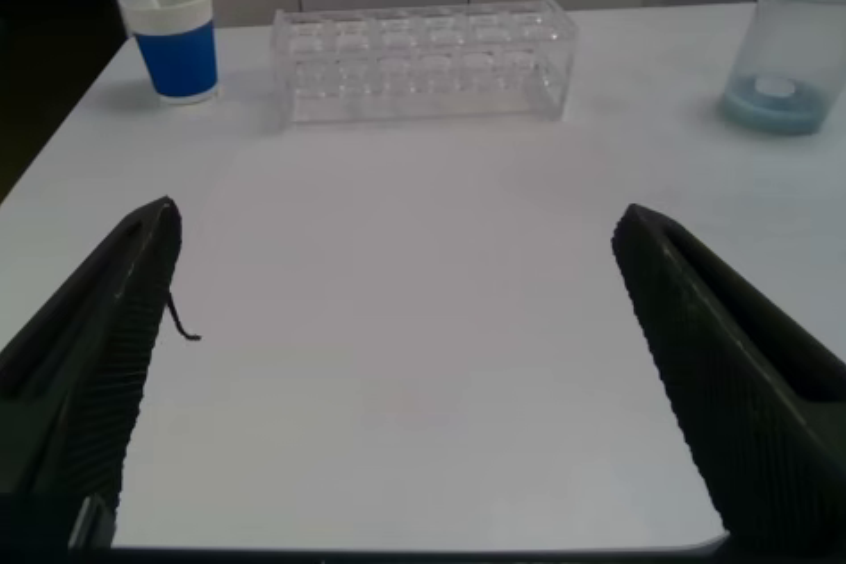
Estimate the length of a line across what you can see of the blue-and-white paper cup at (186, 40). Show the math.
True size ~ 6.3 cm
Opposite edges: (139, 44), (213, 39)
Size in the image = sqrt((213 - 139)**2 + (44 - 39)**2) = 74 px
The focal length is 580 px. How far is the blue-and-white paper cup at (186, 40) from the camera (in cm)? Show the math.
Distance from the camera = focal length * true size / size in the image = 580 * 6.3 / 74 = 49.4 cm
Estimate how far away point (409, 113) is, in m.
0.490
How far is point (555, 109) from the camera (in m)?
0.479
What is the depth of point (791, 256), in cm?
34.5
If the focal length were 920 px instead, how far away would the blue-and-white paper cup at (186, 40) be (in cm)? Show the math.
Distance from the camera = focal length * true size / size in the image = 920 * 6.3 / 74 = 78.3 cm
